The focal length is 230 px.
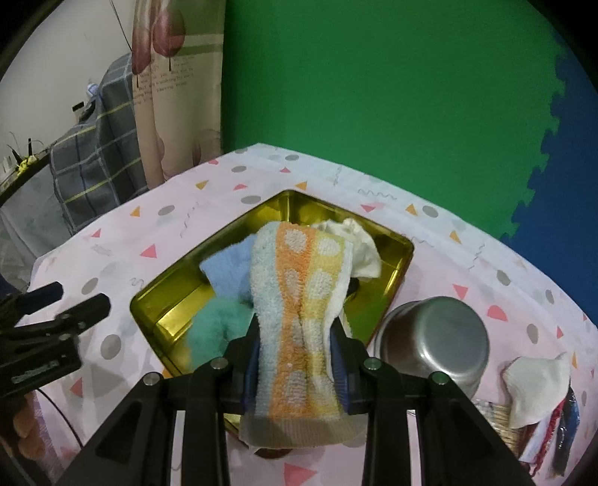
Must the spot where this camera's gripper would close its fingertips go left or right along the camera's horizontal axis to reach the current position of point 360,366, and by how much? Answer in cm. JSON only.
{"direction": "right", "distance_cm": 2.3}

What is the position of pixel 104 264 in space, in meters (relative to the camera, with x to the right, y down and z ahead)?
(-0.276, 0.011, 0.249)

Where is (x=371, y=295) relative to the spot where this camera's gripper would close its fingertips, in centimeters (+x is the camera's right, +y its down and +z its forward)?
(7.9, 0.3, 10.2)

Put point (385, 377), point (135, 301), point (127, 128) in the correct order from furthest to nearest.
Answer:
point (127, 128) > point (135, 301) > point (385, 377)

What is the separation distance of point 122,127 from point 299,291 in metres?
0.834

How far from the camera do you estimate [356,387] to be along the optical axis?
0.067 m

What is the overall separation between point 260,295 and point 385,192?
0.354m

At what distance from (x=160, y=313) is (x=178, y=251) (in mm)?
97

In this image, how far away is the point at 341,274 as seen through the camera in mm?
124

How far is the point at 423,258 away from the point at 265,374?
263 mm

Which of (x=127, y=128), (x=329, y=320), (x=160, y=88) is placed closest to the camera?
(x=329, y=320)

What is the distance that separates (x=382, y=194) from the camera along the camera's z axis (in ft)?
1.235

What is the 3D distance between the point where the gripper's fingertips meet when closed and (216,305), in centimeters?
9.1

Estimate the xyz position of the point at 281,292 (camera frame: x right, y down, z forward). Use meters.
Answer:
(-0.006, 0.017, 0.110)

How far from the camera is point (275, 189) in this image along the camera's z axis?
0.378 metres

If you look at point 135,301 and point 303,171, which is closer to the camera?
point 135,301

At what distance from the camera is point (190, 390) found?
2.37 inches

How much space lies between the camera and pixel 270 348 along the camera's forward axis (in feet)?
0.304

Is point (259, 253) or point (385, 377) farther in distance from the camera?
point (259, 253)

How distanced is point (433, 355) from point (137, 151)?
2.993 ft

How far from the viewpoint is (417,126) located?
0.315 meters

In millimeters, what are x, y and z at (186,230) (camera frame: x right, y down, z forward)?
(-154, -38, 300)

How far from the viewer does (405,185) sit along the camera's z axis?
391mm

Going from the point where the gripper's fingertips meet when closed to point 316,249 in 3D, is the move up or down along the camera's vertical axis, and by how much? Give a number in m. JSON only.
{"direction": "up", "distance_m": 0.041}

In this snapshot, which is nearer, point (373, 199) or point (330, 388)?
point (330, 388)

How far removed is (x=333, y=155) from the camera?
0.465 meters

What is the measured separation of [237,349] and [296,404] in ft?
0.107
